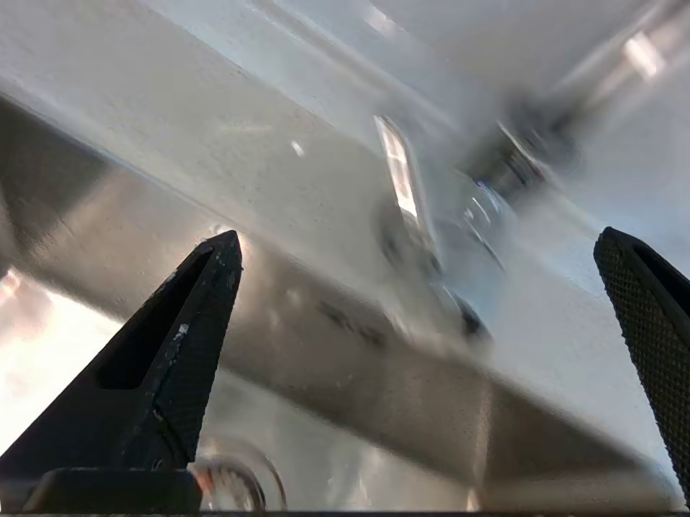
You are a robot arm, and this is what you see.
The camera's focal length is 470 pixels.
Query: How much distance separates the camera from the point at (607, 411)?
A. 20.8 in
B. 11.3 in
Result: B. 11.3 in
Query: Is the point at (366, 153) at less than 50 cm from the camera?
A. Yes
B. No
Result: A. Yes
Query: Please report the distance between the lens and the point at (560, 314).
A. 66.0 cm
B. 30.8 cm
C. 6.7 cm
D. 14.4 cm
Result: B. 30.8 cm
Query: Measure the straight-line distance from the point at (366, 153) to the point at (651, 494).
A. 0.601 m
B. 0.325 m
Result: B. 0.325 m
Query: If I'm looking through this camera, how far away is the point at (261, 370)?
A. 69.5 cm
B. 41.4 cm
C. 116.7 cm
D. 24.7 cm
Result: B. 41.4 cm
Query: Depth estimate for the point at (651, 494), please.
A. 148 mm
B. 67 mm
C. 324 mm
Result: C. 324 mm
